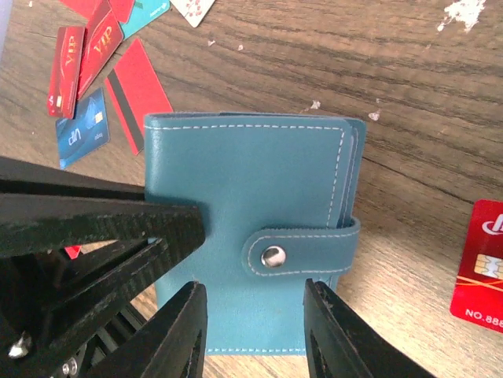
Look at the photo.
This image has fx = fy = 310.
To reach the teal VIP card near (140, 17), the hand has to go left.
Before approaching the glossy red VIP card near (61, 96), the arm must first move 20.1 centimeters to the left and 2.5 centimeters up.
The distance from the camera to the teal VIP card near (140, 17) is 25.4 centimeters.
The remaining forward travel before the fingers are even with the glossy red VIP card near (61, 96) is 25.3 centimeters.
